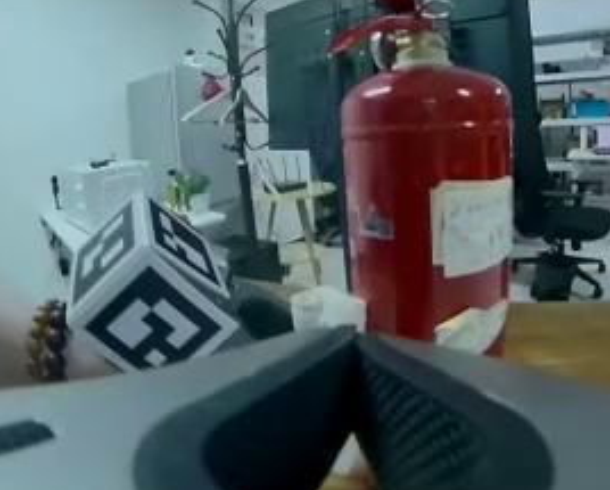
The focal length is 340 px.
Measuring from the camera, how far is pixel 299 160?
2.37 meters

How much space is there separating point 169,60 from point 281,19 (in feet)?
4.09

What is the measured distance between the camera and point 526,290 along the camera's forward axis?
1908 millimetres

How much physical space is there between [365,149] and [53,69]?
2390 millimetres

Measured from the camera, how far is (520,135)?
34.21 inches

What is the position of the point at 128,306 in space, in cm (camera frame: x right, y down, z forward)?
(-8.7, 3.3, 16.8)

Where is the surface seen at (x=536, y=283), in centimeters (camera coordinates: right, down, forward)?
(131.6, 28.7, 176.2)

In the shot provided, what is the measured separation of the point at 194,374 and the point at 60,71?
2461mm

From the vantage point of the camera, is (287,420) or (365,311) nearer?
(287,420)

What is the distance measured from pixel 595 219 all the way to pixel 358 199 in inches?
83.00

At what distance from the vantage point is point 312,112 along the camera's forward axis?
1.37 metres

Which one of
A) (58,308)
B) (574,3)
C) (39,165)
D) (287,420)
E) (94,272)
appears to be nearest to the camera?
(287,420)

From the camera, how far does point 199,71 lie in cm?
178.7

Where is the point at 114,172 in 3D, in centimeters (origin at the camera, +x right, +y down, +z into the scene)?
(-77.5, -26.0, 130.7)

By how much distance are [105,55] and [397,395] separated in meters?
2.57

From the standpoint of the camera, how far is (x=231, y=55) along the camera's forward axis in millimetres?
1300

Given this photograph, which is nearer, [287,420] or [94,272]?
[287,420]

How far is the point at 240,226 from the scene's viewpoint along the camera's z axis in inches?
85.61

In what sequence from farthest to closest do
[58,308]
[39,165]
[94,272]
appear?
[39,165] → [58,308] → [94,272]

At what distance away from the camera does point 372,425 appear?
4.40 inches

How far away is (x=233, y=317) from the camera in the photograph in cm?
19.2

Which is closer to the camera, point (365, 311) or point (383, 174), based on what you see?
point (383, 174)

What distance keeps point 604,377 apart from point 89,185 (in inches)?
61.64
